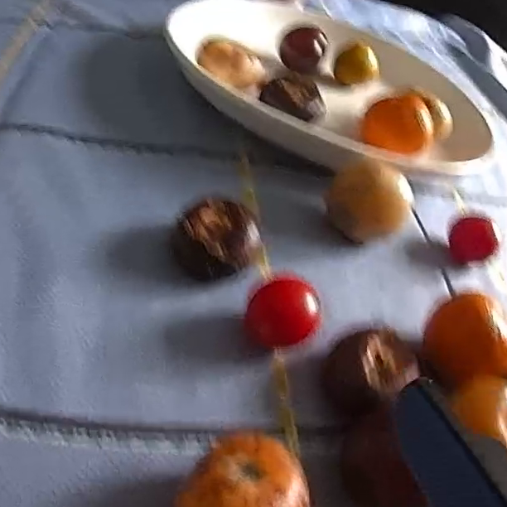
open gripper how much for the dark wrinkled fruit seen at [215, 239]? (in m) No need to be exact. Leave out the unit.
0.04
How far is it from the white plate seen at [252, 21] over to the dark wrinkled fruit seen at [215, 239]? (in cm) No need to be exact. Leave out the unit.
28
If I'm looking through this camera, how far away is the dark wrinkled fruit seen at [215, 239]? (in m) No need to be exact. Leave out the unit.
0.21
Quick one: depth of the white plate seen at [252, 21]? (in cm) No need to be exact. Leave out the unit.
41
